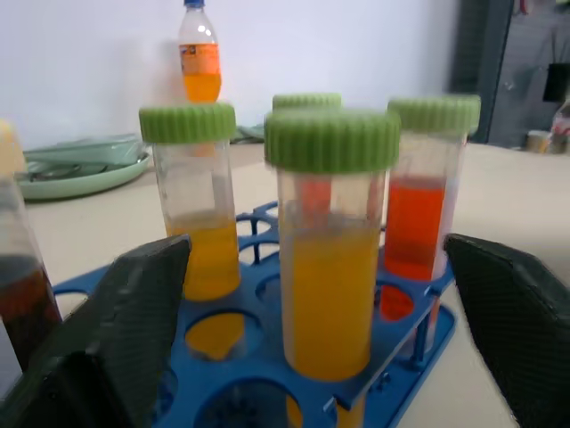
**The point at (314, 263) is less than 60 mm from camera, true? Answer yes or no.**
No

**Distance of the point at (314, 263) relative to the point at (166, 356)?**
Approx. 42 mm

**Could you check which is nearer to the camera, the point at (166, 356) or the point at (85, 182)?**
The point at (166, 356)

